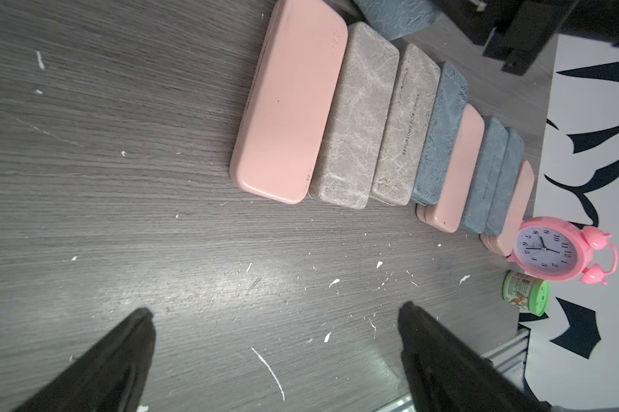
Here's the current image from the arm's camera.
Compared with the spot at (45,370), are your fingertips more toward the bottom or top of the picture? top
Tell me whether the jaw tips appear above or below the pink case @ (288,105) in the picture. below
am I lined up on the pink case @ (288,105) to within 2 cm no
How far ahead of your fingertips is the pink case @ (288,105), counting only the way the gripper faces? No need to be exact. about 15 cm
